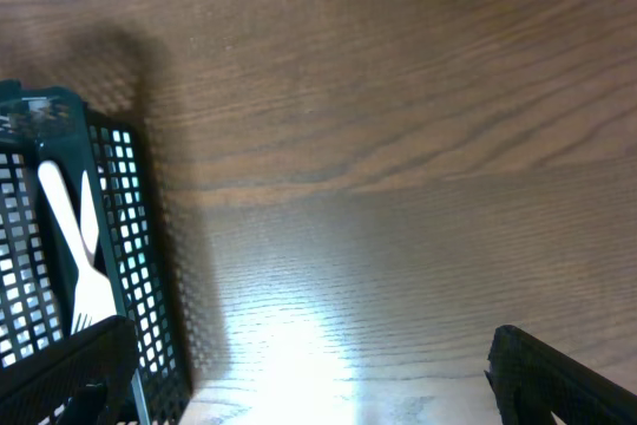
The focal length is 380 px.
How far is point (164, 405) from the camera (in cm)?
30.3
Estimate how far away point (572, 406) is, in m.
0.066
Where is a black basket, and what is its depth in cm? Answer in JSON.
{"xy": [11, 128], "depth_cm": 29.4}
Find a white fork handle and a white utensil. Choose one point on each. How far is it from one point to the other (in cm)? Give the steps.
White fork handle: pixel (50, 176), depth ~ 33.8 cm
White utensil: pixel (94, 308), depth ~ 33.8 cm
Offset in the image plane ~ 12.4 cm
Depth offset = 33.8 - 33.8 = 0.0 cm
Straight-line distance = sqrt(offset in the image plane**2 + depth offset**2) = sqrt(12.4**2 + 0.0**2) = 12.4 cm
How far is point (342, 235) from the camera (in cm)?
32.0
